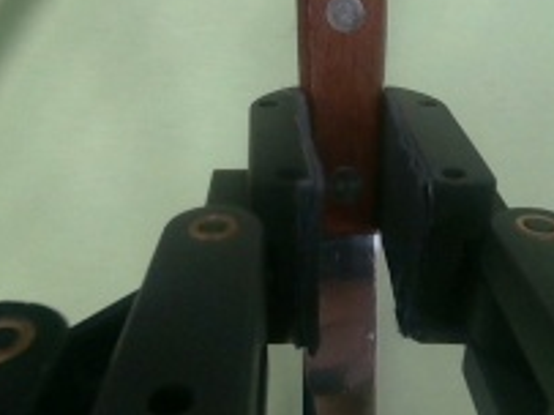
> I need to know if the knife is closer than 20 centimeters to the camera.
Yes.
> Distance of the surface at [413, 383] from the lens? Measure in cm.
14.9
